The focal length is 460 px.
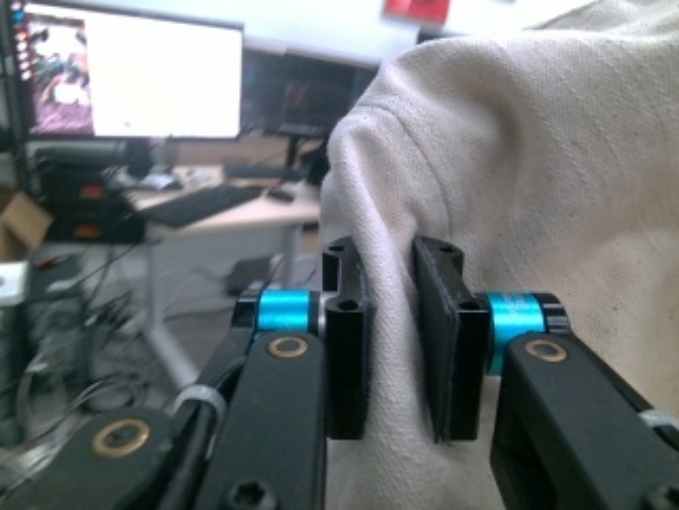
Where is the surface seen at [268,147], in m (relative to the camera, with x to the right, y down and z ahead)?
(-0.340, -0.512, 2.204)

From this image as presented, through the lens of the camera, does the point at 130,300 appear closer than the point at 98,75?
No

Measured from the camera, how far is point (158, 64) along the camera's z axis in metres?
1.35

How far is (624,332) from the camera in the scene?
0.14 m

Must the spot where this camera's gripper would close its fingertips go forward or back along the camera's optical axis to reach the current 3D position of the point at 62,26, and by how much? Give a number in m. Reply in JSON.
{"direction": "forward", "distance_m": 1.086}

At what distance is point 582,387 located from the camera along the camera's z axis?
0.207 feet

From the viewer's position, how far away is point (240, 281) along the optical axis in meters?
2.25

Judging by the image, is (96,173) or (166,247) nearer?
(166,247)

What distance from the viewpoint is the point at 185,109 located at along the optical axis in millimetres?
1438

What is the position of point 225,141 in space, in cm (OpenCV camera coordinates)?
(-38.2, -38.1, 155.0)

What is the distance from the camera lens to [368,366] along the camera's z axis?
3.37 inches

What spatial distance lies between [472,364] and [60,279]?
5.426 feet

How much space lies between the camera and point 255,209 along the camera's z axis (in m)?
1.43

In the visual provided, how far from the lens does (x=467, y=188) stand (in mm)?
128

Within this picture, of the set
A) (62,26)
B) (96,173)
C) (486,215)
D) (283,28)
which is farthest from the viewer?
(283,28)

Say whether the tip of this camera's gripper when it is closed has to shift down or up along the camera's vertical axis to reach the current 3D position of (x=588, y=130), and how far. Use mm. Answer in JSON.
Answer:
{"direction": "up", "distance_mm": 38}

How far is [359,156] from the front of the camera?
0.396 feet

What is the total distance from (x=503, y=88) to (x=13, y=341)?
4.730 ft

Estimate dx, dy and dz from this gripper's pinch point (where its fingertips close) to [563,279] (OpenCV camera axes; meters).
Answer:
(0.053, 0.000, 0.016)

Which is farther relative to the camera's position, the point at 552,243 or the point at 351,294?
the point at 552,243

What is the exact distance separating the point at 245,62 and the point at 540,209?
1.54 metres

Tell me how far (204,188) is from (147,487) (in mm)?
1514

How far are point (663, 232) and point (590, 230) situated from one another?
0.03 m

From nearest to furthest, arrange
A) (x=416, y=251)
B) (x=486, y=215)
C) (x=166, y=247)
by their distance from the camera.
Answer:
(x=416, y=251) < (x=486, y=215) < (x=166, y=247)

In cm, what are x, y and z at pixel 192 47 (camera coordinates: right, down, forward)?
(-44.5, -62.4, 138.6)

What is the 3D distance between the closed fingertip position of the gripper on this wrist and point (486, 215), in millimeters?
42

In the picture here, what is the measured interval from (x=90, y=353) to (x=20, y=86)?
0.80 m
